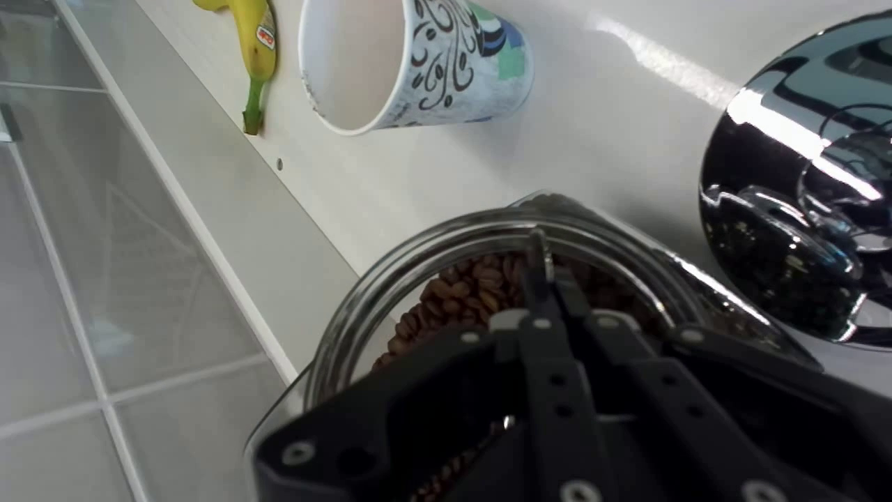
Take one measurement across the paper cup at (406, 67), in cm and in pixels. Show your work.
Physical size: about 13.1 cm
Endpoints: (301, 67), (532, 67)
Size in the image = 532 - 301 = 231 px
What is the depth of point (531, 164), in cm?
31.8
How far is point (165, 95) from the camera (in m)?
0.591
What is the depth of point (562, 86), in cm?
29.6
